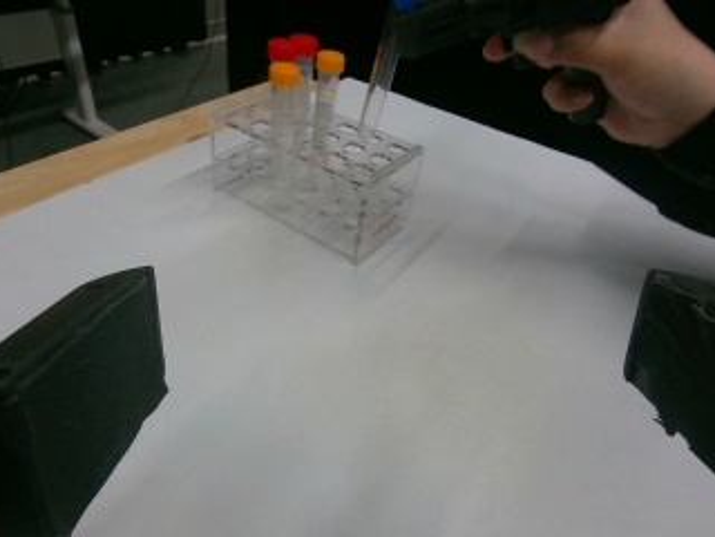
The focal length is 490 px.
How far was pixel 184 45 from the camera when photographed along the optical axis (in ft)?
7.971

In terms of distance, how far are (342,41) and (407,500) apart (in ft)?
4.203

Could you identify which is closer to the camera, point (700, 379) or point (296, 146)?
point (700, 379)

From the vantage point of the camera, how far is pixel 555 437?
0.277m

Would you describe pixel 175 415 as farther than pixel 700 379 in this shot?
Yes

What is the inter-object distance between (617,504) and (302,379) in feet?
0.589

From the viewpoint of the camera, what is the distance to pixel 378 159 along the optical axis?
1.200 ft

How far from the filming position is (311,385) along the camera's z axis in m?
0.283

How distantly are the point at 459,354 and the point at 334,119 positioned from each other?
0.715 feet

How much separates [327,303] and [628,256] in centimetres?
27.5

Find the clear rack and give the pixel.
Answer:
[316, 182]

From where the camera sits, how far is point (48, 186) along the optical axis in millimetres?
432

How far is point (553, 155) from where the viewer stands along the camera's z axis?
1.866ft

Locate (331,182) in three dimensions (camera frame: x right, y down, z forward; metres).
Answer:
(-0.019, -0.062, 0.349)

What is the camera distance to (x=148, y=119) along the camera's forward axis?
1.848 m

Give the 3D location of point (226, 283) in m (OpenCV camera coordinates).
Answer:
(-0.092, 0.010, 0.340)

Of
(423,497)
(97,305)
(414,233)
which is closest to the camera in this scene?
(97,305)

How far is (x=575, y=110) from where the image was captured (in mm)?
321
